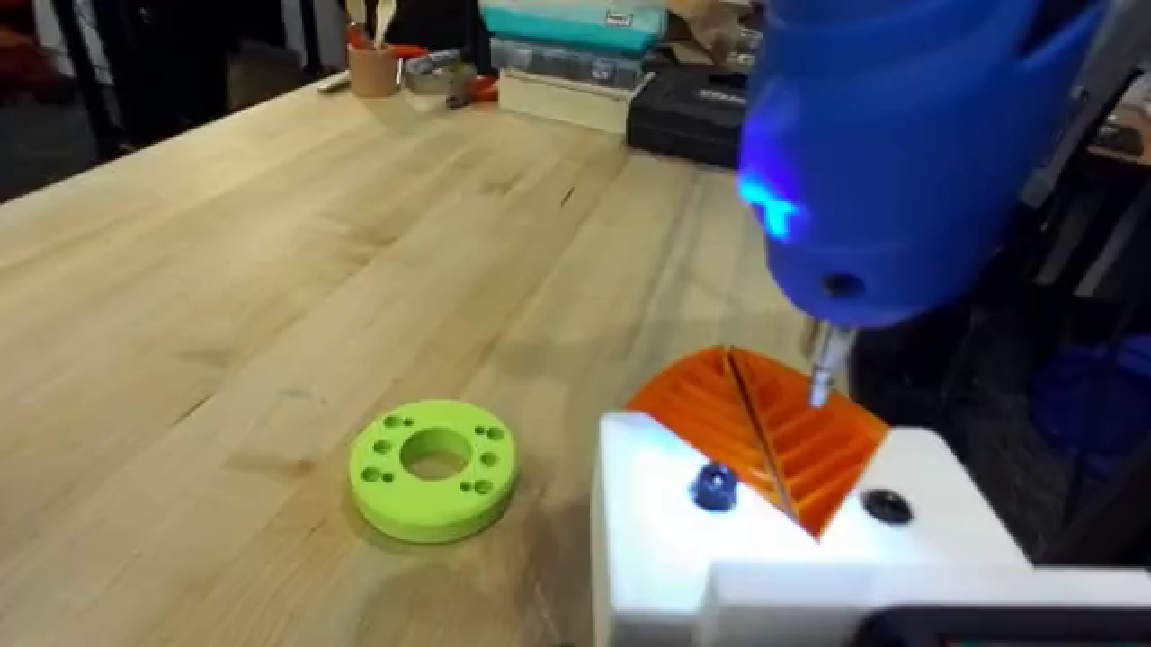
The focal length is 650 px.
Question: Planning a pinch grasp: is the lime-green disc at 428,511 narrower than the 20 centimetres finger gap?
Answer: yes

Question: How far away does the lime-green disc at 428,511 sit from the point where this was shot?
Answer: 0.317 metres

